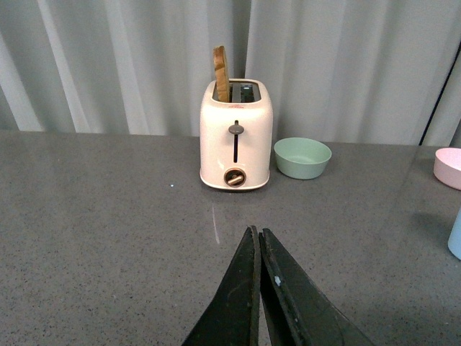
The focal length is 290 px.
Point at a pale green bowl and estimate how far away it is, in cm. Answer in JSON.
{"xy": [303, 157], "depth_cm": 66.7}
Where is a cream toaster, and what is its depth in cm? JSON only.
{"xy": [236, 133], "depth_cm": 44.2}
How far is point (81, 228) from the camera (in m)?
0.460
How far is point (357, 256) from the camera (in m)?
0.418
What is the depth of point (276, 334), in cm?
7.6
